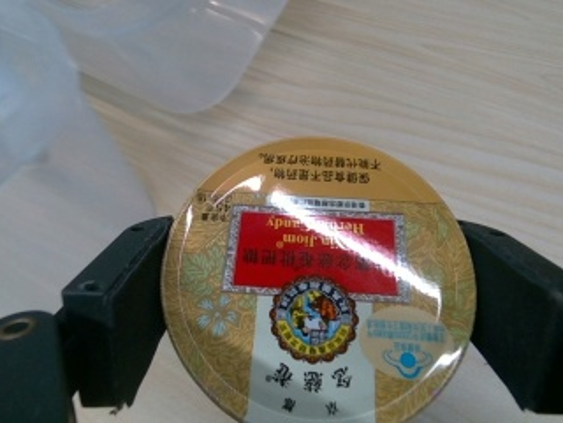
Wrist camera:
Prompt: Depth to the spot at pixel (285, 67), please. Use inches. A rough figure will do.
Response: 10 inches

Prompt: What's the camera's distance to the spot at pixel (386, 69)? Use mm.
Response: 244 millimeters

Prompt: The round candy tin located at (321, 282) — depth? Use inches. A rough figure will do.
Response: 3 inches

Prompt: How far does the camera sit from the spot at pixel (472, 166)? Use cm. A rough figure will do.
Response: 21 centimeters

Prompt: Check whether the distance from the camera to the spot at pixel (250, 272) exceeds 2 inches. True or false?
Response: True

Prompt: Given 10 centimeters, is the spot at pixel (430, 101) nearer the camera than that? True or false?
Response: False

